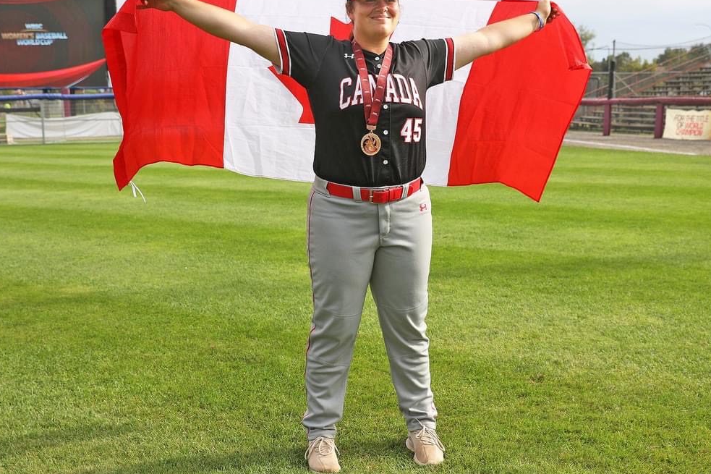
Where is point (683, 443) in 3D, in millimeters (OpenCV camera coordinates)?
(1493, 937, 3566)

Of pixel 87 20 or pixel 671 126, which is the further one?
pixel 87 20

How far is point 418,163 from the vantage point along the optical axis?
3279mm

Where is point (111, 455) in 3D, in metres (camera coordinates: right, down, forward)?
(-1.10, 0.98, 3.44)

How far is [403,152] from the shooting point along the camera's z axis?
3179mm

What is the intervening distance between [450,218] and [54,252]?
4.76 meters

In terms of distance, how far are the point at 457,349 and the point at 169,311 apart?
7.29ft

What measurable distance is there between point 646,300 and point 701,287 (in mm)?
654

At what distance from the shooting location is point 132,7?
3.89m

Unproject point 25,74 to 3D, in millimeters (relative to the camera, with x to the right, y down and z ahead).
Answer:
(-15285, -7541, 35072)

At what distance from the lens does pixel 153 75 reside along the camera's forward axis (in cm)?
446

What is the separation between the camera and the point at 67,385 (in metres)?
4.27

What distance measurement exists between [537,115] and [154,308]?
10.3ft

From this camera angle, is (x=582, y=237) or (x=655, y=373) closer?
(x=655, y=373)

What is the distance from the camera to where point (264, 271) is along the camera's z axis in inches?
278

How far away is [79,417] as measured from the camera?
3.85m

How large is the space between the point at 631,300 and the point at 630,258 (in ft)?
5.03

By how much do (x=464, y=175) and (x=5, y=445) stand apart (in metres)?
2.85

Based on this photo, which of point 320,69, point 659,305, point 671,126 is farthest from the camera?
point 671,126

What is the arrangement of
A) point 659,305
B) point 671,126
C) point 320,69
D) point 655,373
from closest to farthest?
point 320,69, point 655,373, point 659,305, point 671,126

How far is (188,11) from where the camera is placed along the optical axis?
10.0 feet

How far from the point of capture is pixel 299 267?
7225 mm

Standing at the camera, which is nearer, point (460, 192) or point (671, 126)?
point (460, 192)
